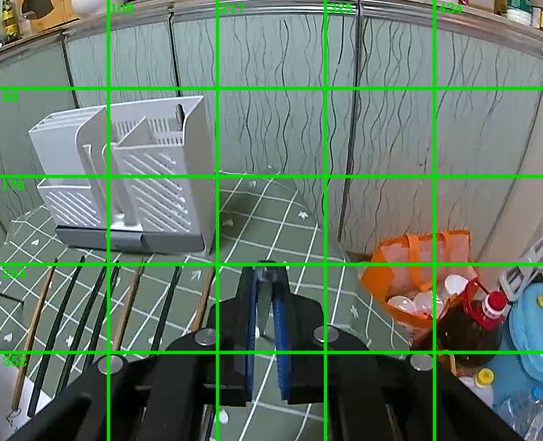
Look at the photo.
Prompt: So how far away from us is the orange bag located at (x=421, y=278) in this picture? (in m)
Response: ~0.626m.

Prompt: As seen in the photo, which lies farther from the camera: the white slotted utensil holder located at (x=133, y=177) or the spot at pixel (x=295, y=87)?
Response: The spot at pixel (x=295, y=87).

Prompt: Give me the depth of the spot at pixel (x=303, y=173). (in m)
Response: ~0.789m.

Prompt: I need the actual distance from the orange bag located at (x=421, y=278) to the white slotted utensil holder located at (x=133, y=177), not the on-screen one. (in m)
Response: ~0.603m.

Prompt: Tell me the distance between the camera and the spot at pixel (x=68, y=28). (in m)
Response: ~0.683m.

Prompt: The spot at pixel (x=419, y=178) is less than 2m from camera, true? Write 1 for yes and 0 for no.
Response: 1

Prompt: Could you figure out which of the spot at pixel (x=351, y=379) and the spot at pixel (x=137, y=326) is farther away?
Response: The spot at pixel (x=137, y=326).

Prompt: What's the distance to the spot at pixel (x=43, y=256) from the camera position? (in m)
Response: ~0.383m.

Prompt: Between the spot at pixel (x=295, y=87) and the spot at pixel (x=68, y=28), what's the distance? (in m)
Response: ~0.760m.

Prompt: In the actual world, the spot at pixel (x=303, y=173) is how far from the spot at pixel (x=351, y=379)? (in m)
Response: ~0.742m.

